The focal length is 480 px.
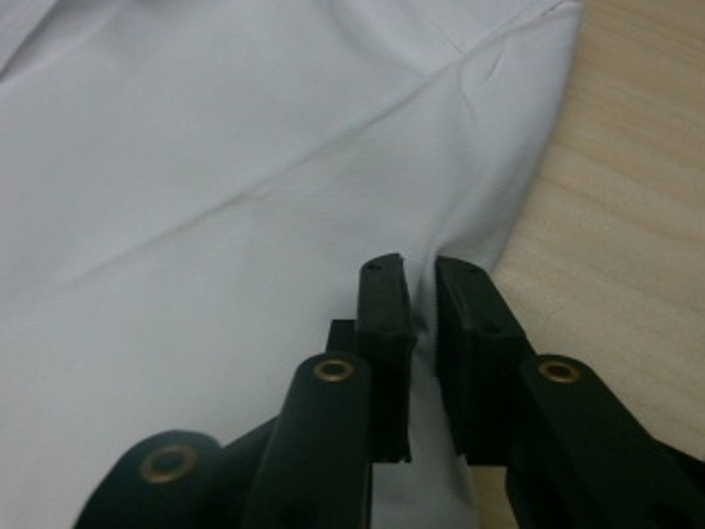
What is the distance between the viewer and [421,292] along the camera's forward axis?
0.099 m

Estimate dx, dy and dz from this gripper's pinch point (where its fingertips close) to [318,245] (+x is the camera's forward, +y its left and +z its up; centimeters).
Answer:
(-0.4, 2.2, 1.1)

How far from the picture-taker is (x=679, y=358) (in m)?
0.106

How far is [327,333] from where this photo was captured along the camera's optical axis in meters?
0.100

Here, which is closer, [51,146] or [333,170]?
[333,170]

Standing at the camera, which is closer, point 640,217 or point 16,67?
point 640,217

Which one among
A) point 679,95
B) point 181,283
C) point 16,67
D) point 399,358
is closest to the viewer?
point 399,358

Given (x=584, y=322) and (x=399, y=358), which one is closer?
(x=399, y=358)

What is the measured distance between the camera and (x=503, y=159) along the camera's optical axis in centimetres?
12.5

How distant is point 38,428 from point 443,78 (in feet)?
0.400

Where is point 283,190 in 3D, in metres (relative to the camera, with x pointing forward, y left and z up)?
(0.114, 0.016, 0.017)

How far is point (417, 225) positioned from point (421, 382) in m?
0.035

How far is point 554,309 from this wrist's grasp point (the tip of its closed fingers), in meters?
0.034

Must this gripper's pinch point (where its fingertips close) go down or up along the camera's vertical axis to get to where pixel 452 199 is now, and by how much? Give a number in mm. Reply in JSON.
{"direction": "up", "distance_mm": 21}

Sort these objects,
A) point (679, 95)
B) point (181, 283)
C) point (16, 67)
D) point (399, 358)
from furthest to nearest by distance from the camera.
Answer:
point (16, 67) → point (679, 95) → point (181, 283) → point (399, 358)

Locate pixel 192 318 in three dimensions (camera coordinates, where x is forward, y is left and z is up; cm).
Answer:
(10.3, 3.4, -1.1)

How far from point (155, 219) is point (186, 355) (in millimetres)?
35

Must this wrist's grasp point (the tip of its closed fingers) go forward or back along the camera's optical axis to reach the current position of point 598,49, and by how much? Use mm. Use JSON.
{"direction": "forward", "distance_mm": 26}

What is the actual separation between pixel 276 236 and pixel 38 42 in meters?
0.112

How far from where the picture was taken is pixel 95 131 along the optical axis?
0.142 meters

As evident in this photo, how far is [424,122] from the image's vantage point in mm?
117

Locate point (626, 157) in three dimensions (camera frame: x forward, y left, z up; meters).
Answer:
(0.125, -0.074, 0.029)

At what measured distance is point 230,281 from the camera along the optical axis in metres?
0.106

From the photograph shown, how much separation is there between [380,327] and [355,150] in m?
0.056

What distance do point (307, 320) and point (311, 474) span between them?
5.1cm

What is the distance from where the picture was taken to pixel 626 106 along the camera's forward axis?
13.0 cm

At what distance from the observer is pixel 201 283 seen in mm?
107
